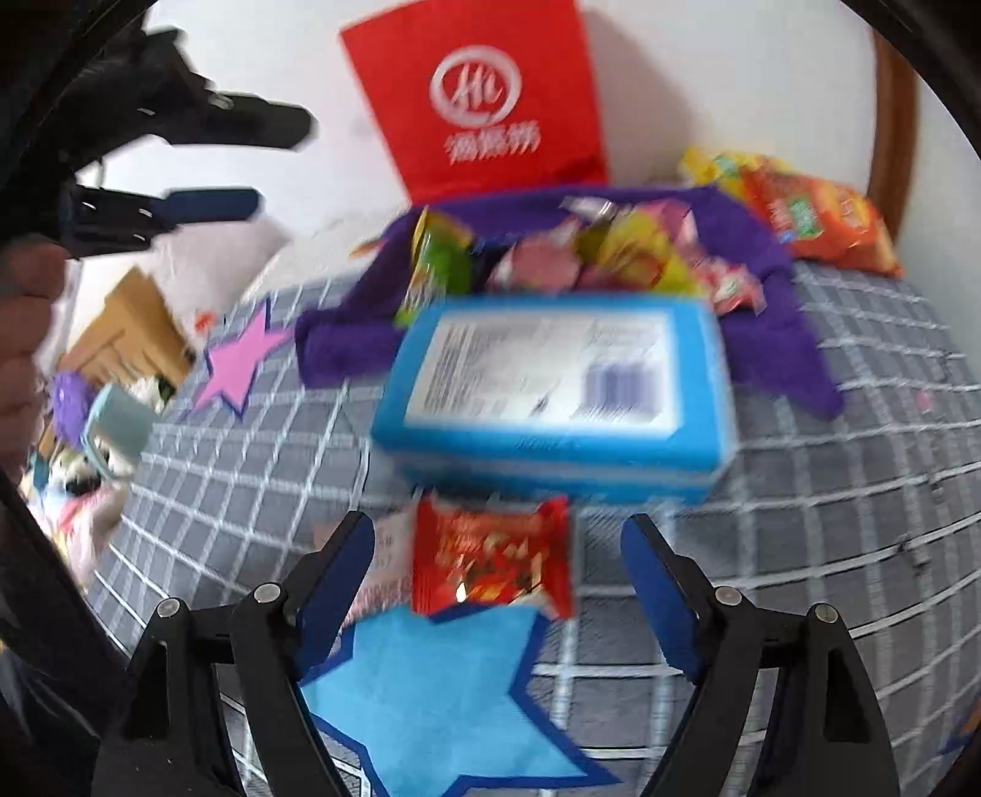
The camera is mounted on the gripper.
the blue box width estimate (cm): 9.6
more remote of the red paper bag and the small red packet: red paper bag
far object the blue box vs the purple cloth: purple cloth
